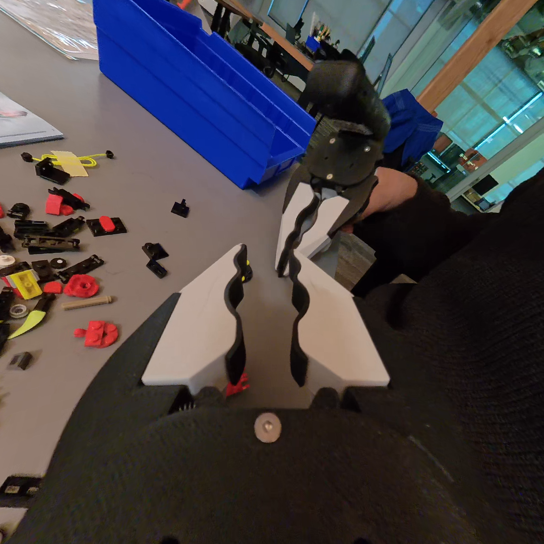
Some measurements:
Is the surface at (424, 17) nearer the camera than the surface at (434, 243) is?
No.
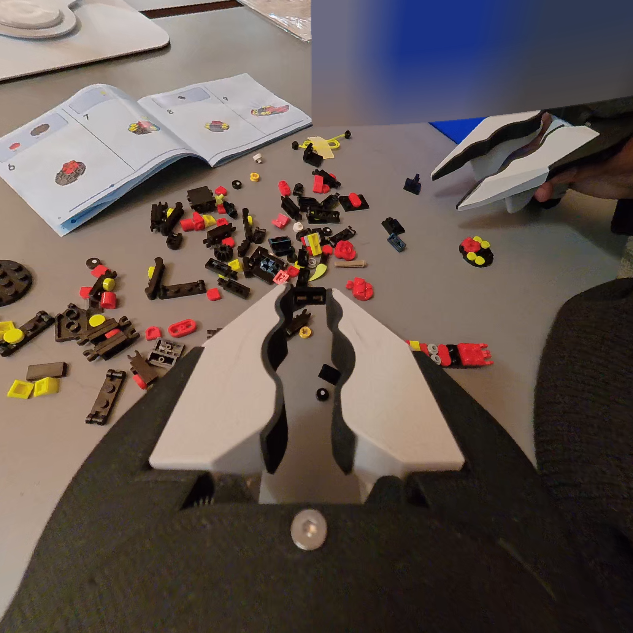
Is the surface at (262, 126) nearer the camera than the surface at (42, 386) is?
No.
